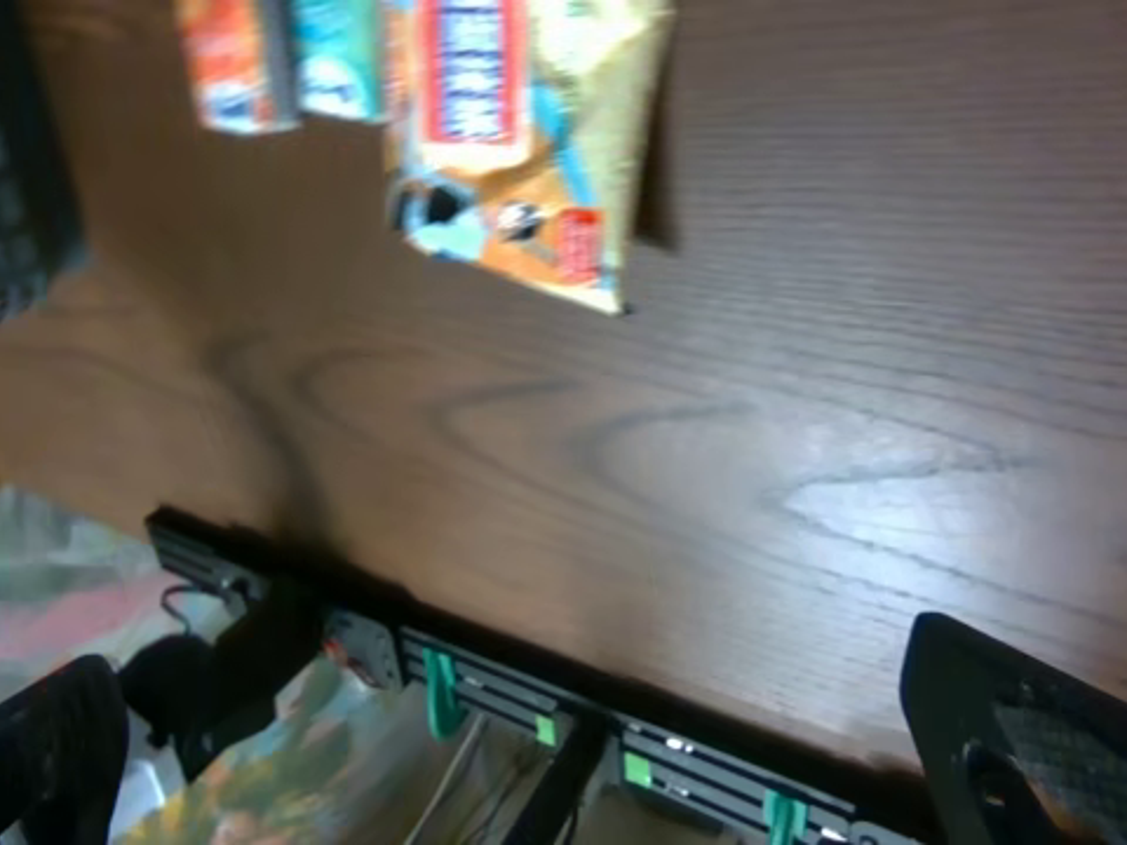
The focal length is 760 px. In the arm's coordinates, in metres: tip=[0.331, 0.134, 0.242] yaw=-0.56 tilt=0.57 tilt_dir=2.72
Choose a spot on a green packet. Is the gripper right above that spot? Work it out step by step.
Green packet: at (339, 50)
Spot straight below the gripper: (860, 236)
Gap right in the picture: about -0.216 m
Gap up in the picture: about 0.058 m
Picture right, in the arm's axes = (cos(yaw), sin(yaw)) = (cos(-0.56), sin(-0.56)) = (0.847, -0.531)
Picture up, in the arm's axes = (-sin(yaw), cos(yaw)) = (0.531, 0.847)
Move = gap right * picture right + gap up * picture up = -0.216 * (0.847, -0.531) + 0.058 * (0.531, 0.847) = (-0.152, 0.164) m
Target = tip + move = (0.331, 0.134) + (-0.152, 0.164) = (0.179, 0.298) m
Length of the move = sqrt((-0.152)^2 + 0.164^2) = 0.224 m
Lined up (within 0.02 m)? 0.224 >= 0.02, so no
